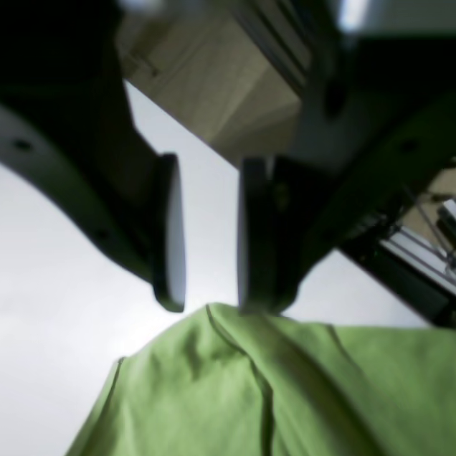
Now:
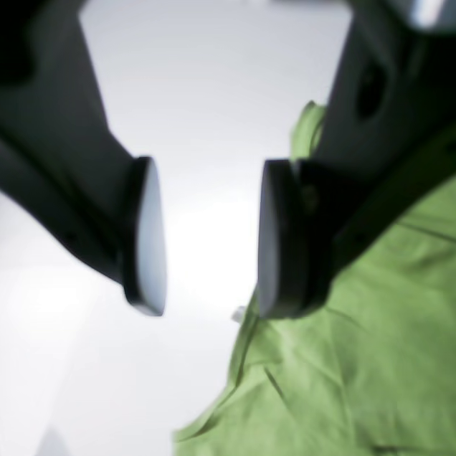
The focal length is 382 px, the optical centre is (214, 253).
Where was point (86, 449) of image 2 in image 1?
out of view
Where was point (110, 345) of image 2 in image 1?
out of view
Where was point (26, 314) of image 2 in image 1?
out of view
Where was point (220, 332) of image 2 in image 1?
out of view
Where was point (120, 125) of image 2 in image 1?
[19, 252]
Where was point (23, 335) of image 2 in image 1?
out of view
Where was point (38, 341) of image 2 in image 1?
out of view
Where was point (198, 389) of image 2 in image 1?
out of view
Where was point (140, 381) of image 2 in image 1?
out of view
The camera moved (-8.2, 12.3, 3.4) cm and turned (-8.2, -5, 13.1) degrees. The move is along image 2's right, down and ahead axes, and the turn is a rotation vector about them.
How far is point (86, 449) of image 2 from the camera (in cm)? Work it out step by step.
Same point in image 1: out of view, so can't triangulate
Estimated depth ≈ 42.0 cm
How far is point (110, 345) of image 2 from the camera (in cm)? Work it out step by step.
Same point in image 1: out of view, so can't triangulate
Estimated depth ≈ 40.2 cm
